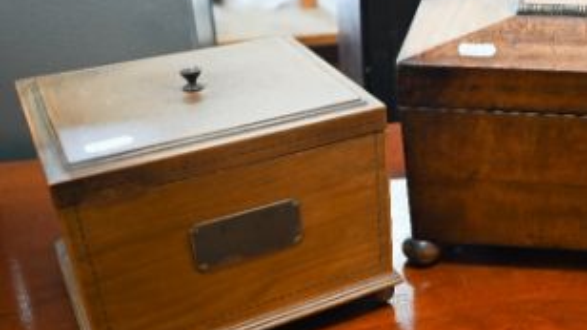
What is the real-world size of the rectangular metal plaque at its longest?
7.0 cm
